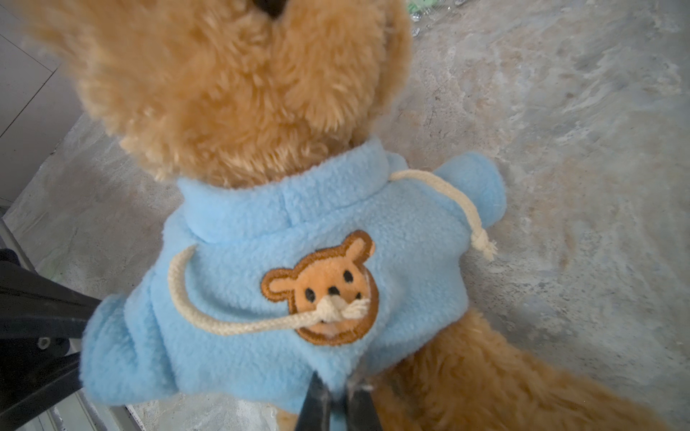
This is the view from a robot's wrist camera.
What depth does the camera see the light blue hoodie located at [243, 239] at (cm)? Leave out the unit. 8.7
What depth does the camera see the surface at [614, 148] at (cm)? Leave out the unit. 15.5
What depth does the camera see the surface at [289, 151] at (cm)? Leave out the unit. 8.0
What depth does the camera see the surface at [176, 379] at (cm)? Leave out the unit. 9.3
